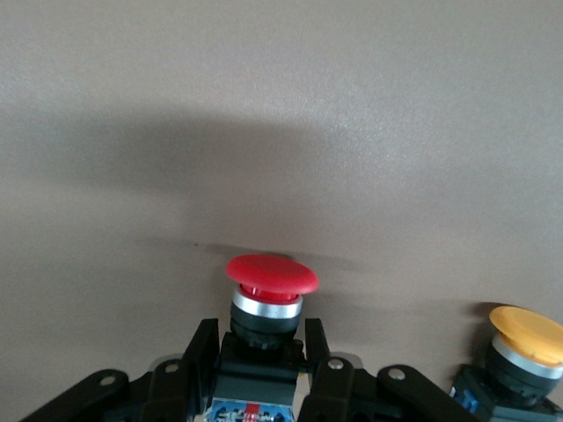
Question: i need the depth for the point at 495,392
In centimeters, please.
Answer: 16 cm

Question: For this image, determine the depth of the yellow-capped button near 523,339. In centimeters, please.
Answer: 15 cm

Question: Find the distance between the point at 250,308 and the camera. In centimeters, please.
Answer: 14 cm

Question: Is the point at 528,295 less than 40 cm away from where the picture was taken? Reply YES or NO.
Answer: YES

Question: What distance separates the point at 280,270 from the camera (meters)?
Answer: 0.14 m

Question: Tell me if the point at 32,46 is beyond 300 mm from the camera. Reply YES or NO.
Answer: NO

